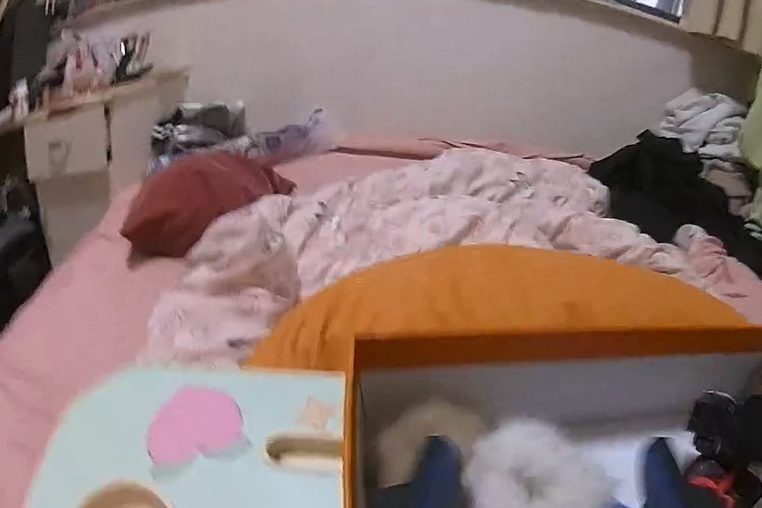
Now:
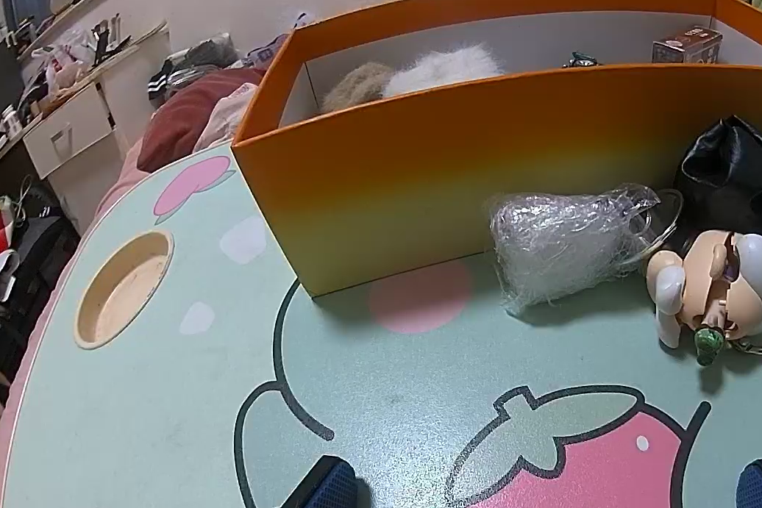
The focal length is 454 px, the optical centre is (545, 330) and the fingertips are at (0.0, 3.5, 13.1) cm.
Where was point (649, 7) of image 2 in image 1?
[728, 349]
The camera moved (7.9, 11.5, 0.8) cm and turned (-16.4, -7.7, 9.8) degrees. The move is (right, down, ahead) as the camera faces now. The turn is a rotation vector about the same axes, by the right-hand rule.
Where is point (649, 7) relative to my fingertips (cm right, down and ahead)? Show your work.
In image 1: (728, 349)
Lens distortion: too large to triangulate
Depth by eye: about 20.0 cm
Right of the camera: about 5.7 cm
Down from the camera: about -17.9 cm
From the fingertips = (right, down, depth) - fingertips = (5.7, -17.9, 20.0) - (0.0, 3.5, 13.1) = (5.7, -21.4, 6.9) cm
Between the fingers? no
